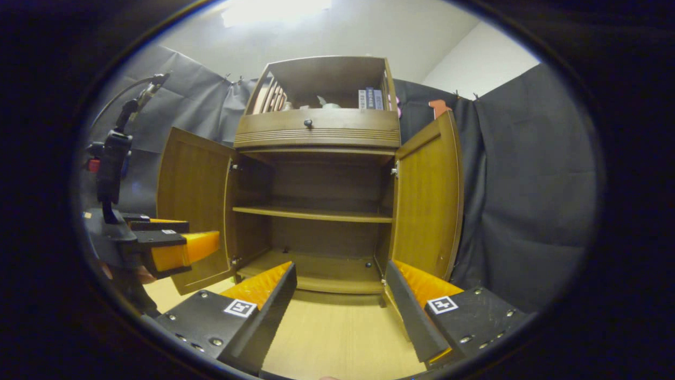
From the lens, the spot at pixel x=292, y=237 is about 810 millimeters away.
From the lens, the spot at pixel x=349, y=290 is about 481 millimeters away.
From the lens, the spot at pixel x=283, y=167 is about 802 millimeters away.
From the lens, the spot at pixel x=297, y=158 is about 626 millimeters away.
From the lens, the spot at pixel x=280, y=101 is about 871 millimeters away.
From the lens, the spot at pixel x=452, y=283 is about 784 millimeters away.
